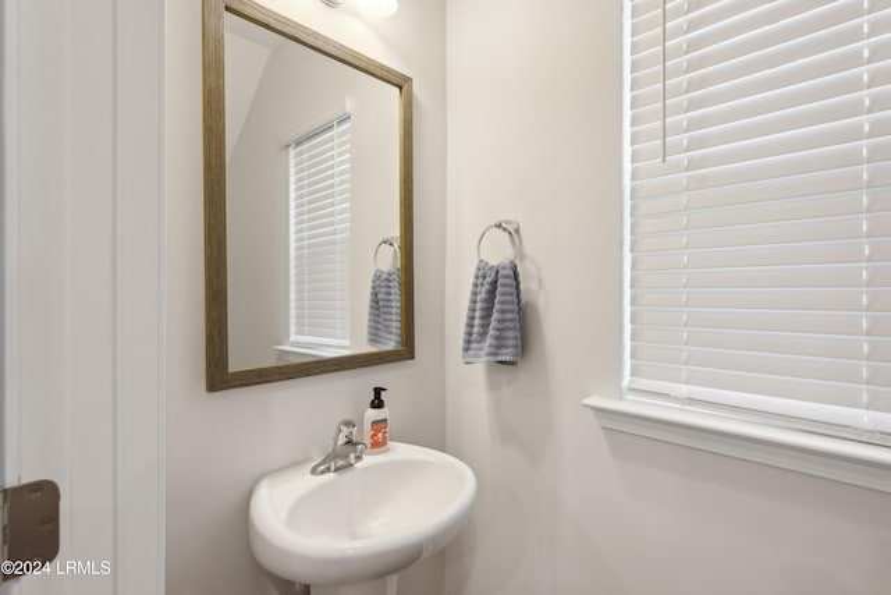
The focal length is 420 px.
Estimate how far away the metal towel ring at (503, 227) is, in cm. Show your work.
Edges: (476, 242), (522, 242)
Actual span ~ 14.1 cm
Span in the image = 522 - 476 = 46 px
Distance = focal length * actual span / span in the image = 420 * 14.1 / 46 = 128.7 cm
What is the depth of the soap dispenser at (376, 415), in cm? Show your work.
Edges: (376, 386), (376, 452)
Actual span ~ 19.1 cm
Span in the image = 452 - 386 = 66 px
Distance = focal length * actual span / span in the image = 420 * 19.1 / 66 = 121.5 cm
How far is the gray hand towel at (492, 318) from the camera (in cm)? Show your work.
Edges: (493, 263), (493, 362)
Actual span ~ 29.2 cm
Span in the image = 362 - 263 = 99 px
Distance = focal length * actual span / span in the image = 420 * 29.2 / 99 = 123.9 cm
